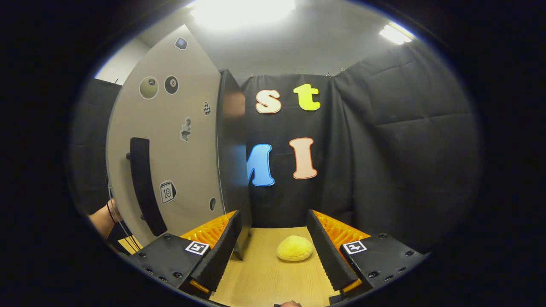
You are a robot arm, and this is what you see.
Point (218,170) is how far from the camera? 15.0 inches.
I'd like the distance from the camera to point (250,93). 37.4 inches.
What is the Euclidean distance between point (362,89) and point (296,186)? 34.0 inches.
